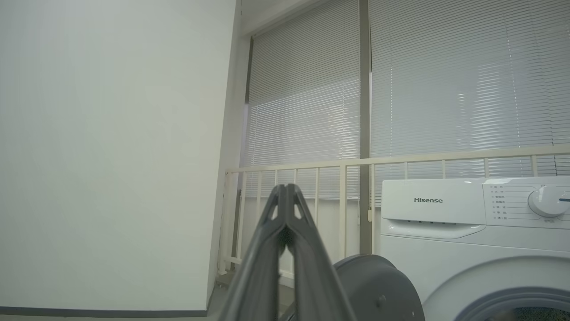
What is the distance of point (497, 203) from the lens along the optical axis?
0.45 meters

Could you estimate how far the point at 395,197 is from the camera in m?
0.57

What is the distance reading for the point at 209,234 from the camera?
157.6cm

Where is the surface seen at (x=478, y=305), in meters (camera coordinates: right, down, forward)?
(0.393, 0.274, 0.427)

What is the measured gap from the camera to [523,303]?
388 mm

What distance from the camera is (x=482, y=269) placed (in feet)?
1.43

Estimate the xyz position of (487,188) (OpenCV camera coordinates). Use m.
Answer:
(0.440, 0.037, 0.464)

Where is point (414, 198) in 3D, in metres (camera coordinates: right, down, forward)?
(0.321, 0.066, 0.546)

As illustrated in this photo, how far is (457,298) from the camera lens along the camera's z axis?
44.9cm

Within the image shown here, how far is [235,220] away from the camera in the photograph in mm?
1820

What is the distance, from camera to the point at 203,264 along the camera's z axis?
1.53 m

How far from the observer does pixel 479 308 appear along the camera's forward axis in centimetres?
42.5
